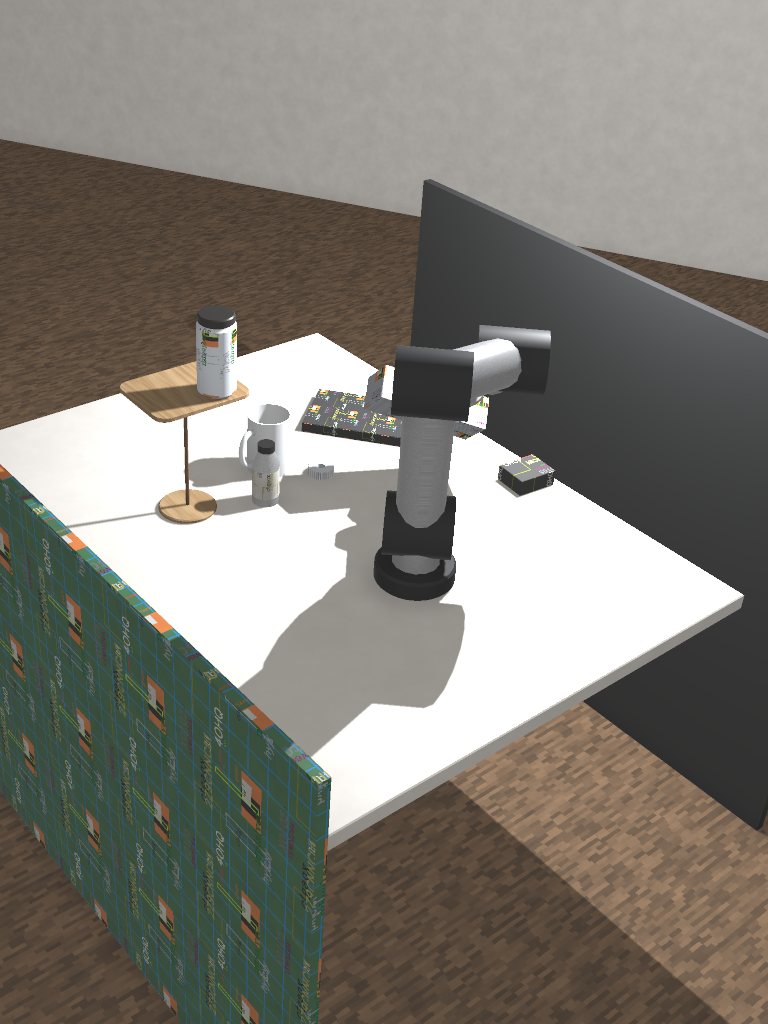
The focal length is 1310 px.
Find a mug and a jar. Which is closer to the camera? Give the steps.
Mug: at (267, 428), depth ≈ 231.1 cm
Jar: at (216, 352), depth ≈ 206.7 cm
Depths: 206.7 < 231.1
Answer: jar
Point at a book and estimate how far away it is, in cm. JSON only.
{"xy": [350, 419], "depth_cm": 252.5}
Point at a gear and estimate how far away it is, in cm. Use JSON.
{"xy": [320, 469], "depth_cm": 237.7}
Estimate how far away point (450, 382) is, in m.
1.837
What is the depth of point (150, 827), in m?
2.085
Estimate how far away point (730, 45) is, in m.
4.760
